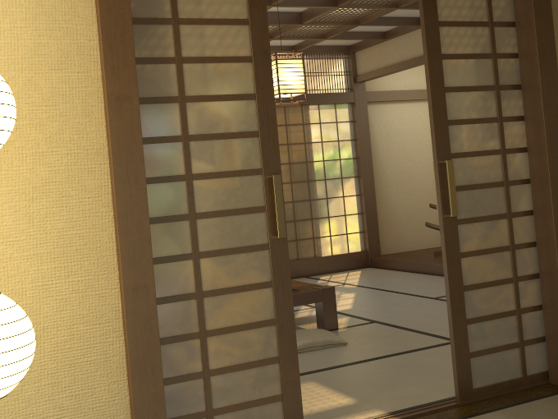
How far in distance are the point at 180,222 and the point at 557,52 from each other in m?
2.41

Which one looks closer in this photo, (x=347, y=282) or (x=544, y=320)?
(x=544, y=320)

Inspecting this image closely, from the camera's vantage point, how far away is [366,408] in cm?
399

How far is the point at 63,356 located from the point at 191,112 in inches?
47.5

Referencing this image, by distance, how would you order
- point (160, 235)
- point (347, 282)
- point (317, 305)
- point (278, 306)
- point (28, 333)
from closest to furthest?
point (28, 333) → point (160, 235) → point (278, 306) → point (317, 305) → point (347, 282)

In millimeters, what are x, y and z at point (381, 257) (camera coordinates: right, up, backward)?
(1354, -630, -9761)

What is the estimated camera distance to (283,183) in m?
9.41

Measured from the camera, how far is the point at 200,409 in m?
3.34

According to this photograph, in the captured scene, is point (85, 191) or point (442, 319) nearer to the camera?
point (85, 191)

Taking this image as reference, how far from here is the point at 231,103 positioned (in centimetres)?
342

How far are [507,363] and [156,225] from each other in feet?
7.13

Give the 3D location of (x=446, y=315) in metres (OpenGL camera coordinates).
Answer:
(1.42, -0.89, -6.31)

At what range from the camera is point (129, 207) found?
3.01 metres

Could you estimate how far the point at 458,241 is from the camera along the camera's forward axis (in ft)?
13.1

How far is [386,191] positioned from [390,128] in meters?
0.88

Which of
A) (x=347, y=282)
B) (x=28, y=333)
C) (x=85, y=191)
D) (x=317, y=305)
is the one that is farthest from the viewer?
(x=347, y=282)

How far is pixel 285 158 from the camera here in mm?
9430

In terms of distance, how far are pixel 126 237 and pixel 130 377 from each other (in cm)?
58

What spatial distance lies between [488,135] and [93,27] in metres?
2.28

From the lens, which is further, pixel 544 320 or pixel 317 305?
pixel 317 305

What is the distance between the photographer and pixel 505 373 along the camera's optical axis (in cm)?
416

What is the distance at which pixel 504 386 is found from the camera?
163 inches

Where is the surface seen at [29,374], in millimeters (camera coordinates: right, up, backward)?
(-996, -656, -2880)
